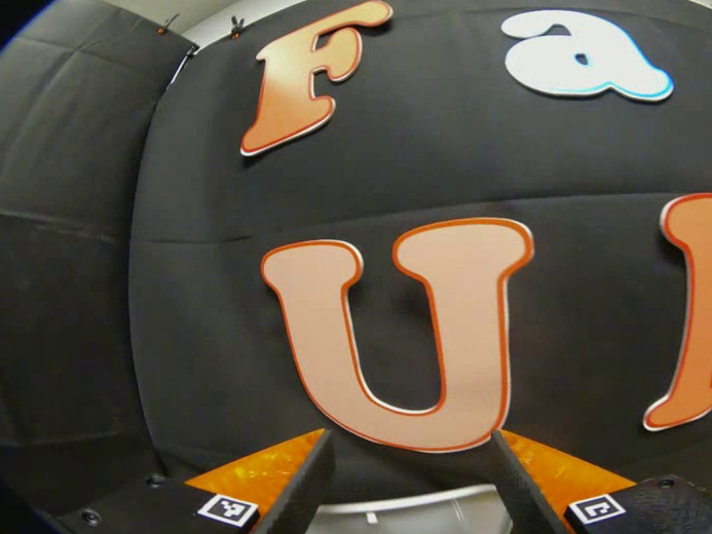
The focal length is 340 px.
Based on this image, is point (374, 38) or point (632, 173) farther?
point (374, 38)

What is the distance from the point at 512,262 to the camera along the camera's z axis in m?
0.296

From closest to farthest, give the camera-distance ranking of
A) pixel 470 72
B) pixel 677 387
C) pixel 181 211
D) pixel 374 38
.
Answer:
pixel 677 387
pixel 470 72
pixel 374 38
pixel 181 211

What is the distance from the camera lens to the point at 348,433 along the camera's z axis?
1.291ft

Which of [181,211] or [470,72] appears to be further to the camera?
[181,211]

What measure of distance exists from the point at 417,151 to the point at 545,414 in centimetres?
38.5

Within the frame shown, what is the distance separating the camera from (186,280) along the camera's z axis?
0.504 m

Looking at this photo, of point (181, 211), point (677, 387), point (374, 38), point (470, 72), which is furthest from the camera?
point (181, 211)

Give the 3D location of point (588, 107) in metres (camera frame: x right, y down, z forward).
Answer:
(0.273, -0.231, 0.285)

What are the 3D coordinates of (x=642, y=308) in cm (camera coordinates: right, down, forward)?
(29.7, 4.9, 24.6)

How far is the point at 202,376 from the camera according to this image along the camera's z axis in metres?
0.477

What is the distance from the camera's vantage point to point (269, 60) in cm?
53.0

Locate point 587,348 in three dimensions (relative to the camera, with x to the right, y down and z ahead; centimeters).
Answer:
(23.8, 9.8, 27.2)

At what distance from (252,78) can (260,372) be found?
2.039ft

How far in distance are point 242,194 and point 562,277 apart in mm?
463

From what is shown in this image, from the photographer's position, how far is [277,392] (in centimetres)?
44.1

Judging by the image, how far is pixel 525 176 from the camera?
31.4 cm

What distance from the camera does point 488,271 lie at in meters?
0.307

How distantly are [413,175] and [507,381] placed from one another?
0.289 metres

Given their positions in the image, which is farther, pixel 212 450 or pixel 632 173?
pixel 212 450

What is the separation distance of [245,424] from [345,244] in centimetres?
36.2

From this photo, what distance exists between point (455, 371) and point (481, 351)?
0.124ft

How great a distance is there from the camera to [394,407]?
367 millimetres
